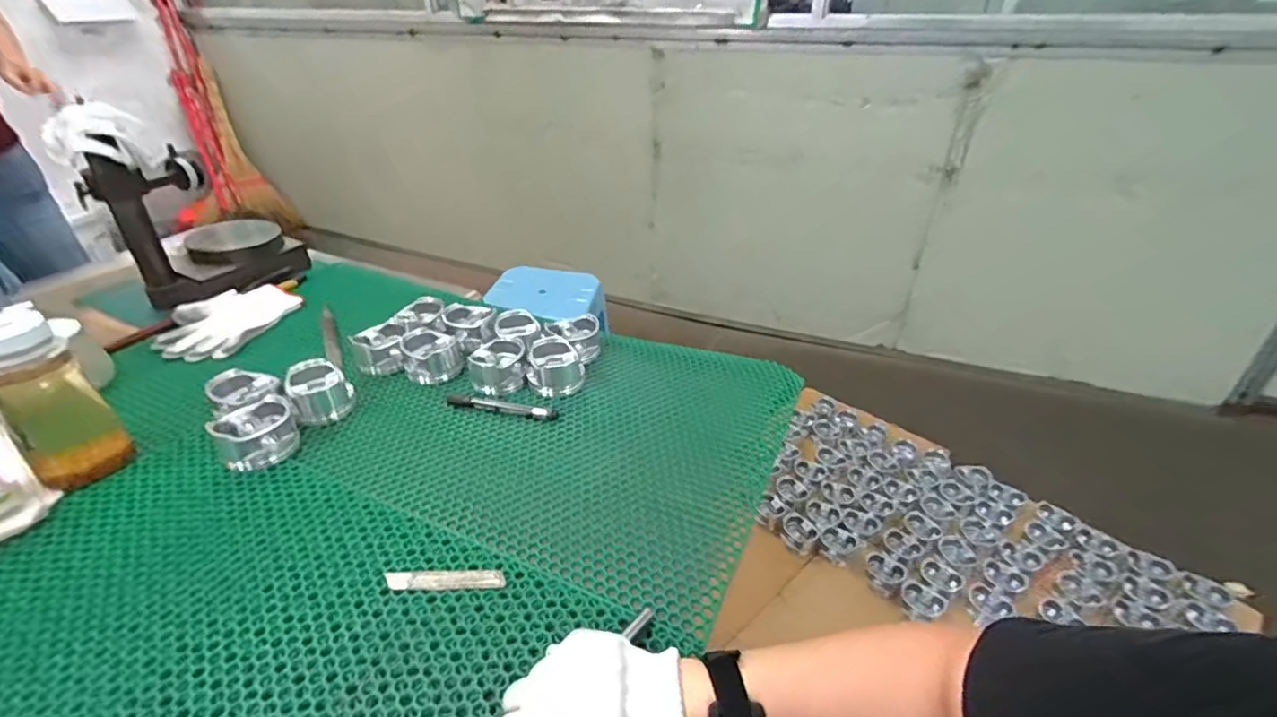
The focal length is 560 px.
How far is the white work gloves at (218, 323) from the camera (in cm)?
85.5
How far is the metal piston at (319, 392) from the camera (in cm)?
69.3
